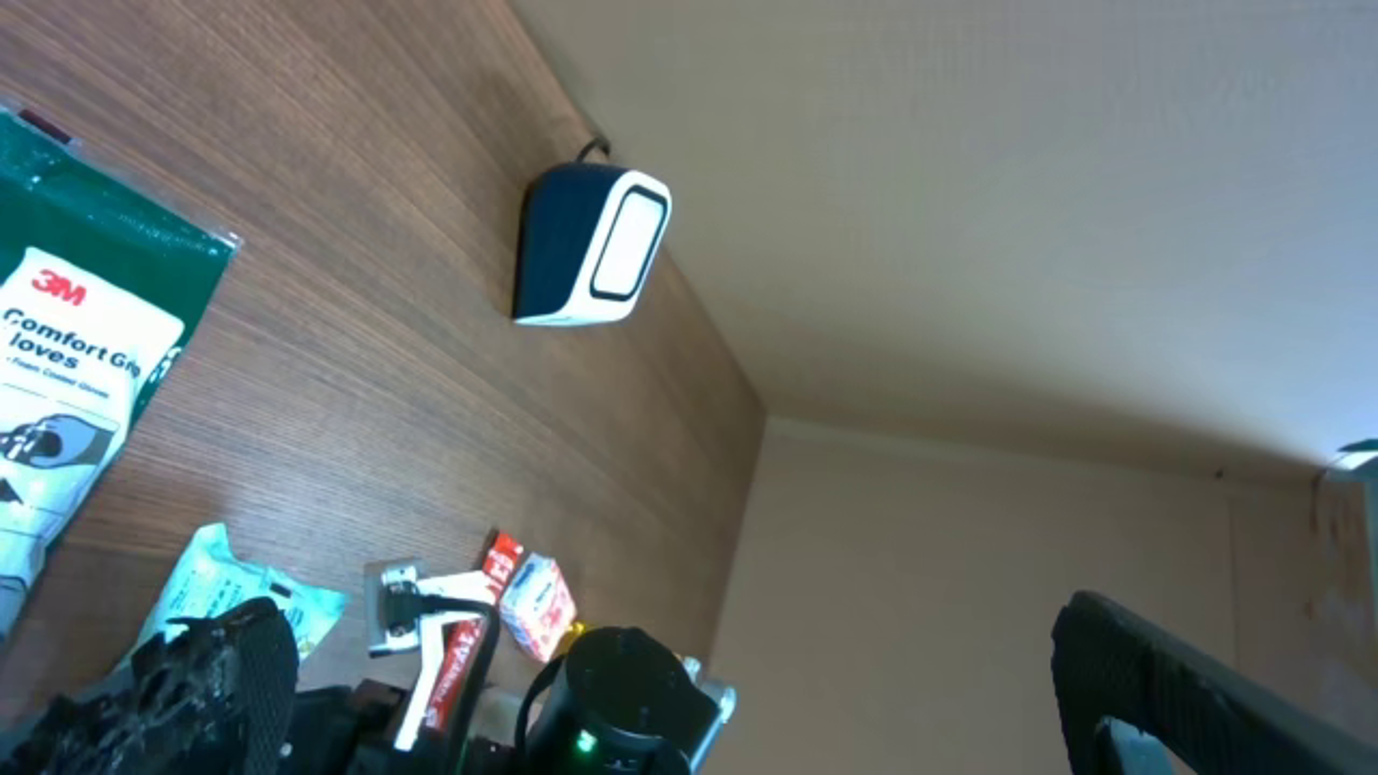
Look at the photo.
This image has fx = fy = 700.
- Would shoving the long green glove package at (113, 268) leftward bring it closer to the middle of the picture?
- No.
- If something were placed exactly halfway between the long green glove package and the white barcode scanner, would it appear to the left of the long green glove package?
- No.
